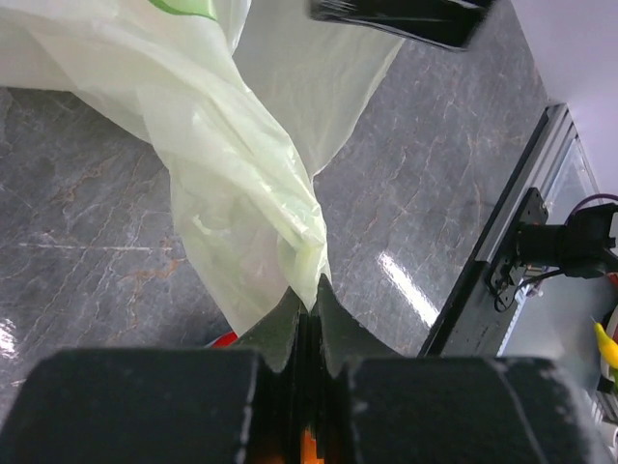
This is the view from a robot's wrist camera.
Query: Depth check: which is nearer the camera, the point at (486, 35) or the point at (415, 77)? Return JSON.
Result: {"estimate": "point at (415, 77)"}
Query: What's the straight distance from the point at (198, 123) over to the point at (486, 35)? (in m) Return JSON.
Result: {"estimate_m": 0.546}
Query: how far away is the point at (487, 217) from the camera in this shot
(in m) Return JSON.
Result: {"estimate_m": 0.545}
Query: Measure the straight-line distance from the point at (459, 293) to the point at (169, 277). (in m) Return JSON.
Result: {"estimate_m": 0.386}
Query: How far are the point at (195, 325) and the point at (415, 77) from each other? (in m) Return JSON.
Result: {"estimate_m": 0.368}
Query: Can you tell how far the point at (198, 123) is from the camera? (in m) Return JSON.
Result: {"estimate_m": 0.145}
